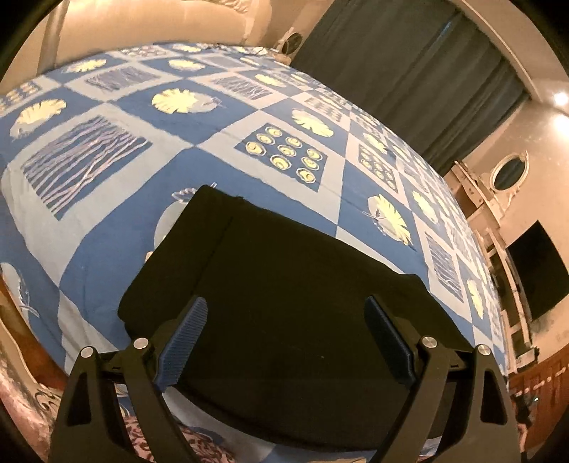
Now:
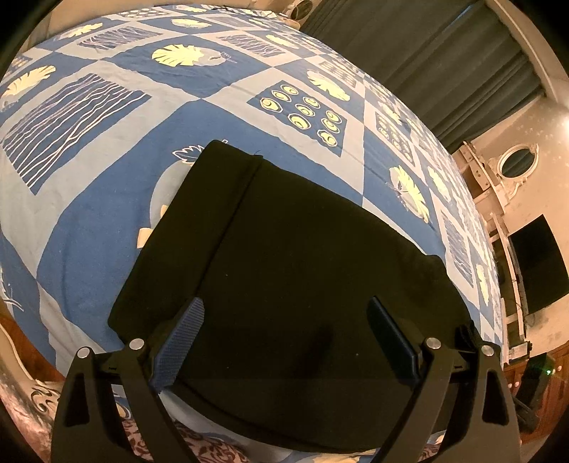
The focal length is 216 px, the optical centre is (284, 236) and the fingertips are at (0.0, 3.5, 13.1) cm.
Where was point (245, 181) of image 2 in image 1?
[226, 218]
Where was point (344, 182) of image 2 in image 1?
[319, 215]
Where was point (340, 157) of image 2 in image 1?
[317, 193]
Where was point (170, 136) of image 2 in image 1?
[169, 180]
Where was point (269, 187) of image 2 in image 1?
[245, 222]
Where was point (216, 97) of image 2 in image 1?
[208, 143]
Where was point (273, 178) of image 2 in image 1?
[248, 215]
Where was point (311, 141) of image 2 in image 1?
[290, 180]
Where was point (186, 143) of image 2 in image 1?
[182, 186]
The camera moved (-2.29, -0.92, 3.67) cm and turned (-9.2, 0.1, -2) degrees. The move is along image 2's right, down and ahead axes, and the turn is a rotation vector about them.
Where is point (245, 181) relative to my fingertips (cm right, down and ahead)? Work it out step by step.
In image 1: (226, 218)
Lens distortion: small
With the camera's turn undone = (226, 218) rotated by (9.2, -0.1, 2) degrees = (225, 180)
Parallax in x = 225 - 245 = -20 px
Pixels from centre = 225 - 284 = -59 px
Depth = (focal length × move right - pixels from centre × move ahead) / parallax = (216 × (-2.29) - (-59) × 3.67) / (-20) = (-494.64 - (-216.53)) / (-20) = -278.11 / (-20) = 13.9 cm
Right of the camera ≈ -2.6 cm
Down from the camera ≈ -3.7 cm
Offset = (right, down, depth) - fingertips = (-2.6, -3.7, 13.9) - (0.0, 3.5, 13.1) = (-2.6, -7.2, 0.8) cm
Between the fingers? no
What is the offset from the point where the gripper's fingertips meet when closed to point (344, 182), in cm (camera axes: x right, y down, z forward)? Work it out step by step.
In image 1: (319, 215)
Lens distortion: too large to triangulate
Estimated depth ≈ 24.2 cm
Right of the camera ≈ 7.1 cm
Down from the camera ≈ -6.3 cm
Offset = (right, down, depth) - fingertips = (7.1, -6.3, 24.2) - (0.0, 3.5, 13.1) = (7.1, -9.8, 11.1) cm
Between the fingers? no
